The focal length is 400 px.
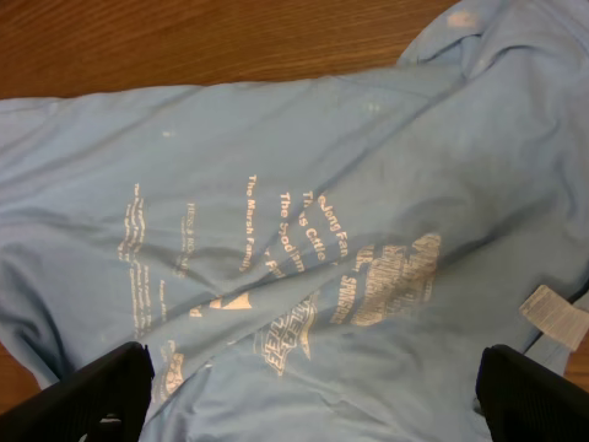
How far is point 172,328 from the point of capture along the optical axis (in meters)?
0.38

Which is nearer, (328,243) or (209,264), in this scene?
(328,243)

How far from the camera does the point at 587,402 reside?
62 mm

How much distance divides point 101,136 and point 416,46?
0.31 meters

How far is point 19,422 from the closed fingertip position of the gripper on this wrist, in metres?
0.06

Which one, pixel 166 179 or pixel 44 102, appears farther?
pixel 44 102

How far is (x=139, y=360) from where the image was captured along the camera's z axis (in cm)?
9.2

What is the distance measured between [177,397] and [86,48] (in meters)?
0.35

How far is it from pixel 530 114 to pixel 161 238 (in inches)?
12.75

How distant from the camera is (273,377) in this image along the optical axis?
35.3 cm

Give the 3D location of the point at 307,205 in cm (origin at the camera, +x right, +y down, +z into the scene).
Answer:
(1.1, -1.3, 32.7)

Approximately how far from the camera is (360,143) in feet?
1.01

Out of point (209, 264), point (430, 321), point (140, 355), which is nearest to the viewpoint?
point (140, 355)

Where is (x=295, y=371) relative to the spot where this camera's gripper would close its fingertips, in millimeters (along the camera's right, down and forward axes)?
(-4, 95, 249)

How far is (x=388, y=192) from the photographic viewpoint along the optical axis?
11.89 inches

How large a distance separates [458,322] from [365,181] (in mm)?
126

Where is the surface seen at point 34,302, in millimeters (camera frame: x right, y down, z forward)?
(-288, 91, 455)

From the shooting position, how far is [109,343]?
1.374ft

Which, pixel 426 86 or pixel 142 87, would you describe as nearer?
pixel 426 86

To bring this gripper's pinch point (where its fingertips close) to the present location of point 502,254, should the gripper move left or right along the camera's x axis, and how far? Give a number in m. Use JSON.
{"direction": "right", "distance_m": 0.141}

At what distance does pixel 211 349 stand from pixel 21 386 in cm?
27.2

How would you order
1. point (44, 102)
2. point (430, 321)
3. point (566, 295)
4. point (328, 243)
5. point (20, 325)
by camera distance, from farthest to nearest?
point (20, 325), point (44, 102), point (328, 243), point (430, 321), point (566, 295)

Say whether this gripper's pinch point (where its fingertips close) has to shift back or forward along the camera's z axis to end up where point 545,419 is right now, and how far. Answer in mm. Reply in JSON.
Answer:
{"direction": "back", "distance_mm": 27}

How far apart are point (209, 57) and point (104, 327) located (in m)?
0.29

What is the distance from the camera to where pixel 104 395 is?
0.252 feet

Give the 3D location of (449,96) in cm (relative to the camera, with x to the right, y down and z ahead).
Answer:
(11.2, -8.9, 27.9)

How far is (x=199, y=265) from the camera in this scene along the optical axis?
1.217ft
